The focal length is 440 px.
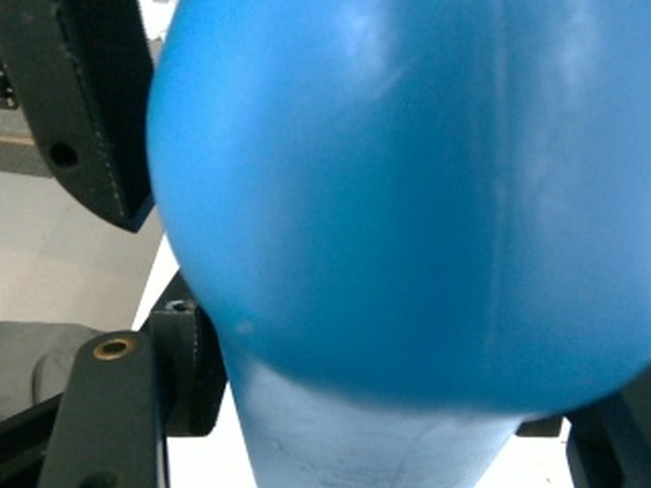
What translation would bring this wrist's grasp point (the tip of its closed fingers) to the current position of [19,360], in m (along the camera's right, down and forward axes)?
(-0.252, 0.089, 0.232)

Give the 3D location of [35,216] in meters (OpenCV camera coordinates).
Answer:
(-0.811, -0.077, 1.191)

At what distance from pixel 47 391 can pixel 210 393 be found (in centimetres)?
32.9

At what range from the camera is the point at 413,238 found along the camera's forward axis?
0.145 ft

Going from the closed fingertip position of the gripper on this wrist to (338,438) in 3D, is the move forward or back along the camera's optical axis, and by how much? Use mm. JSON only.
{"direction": "back", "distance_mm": 49}

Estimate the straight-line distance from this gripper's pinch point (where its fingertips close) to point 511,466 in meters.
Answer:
0.22

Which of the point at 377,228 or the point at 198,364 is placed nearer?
the point at 377,228

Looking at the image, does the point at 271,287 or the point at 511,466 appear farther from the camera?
the point at 511,466

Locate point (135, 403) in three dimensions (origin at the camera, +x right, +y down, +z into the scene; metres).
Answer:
(-0.026, 0.022, 0.059)

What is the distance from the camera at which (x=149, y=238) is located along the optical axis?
1.17 m

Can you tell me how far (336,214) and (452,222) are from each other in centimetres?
1.1

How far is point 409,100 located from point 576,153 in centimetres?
1.7

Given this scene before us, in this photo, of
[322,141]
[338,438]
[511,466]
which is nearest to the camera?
[322,141]

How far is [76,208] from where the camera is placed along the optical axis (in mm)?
1215

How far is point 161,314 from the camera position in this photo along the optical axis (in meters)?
0.08

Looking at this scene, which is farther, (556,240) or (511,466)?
(511,466)

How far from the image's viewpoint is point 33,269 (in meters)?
1.10

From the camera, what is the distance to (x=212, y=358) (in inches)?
3.19

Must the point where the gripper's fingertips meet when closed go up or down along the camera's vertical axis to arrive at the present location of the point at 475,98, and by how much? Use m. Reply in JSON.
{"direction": "up", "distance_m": 0.020}

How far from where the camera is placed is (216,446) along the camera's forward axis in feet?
0.83

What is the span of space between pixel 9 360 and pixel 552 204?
1.393 ft

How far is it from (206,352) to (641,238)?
6.6 cm

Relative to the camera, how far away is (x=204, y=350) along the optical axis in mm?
79

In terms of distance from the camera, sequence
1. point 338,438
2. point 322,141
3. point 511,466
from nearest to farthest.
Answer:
point 322,141 < point 338,438 < point 511,466

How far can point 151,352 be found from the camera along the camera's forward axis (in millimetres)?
70

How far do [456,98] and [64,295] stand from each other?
4.027ft

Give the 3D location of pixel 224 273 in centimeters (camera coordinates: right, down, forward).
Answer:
(-1.1, 0.3, 5.0)
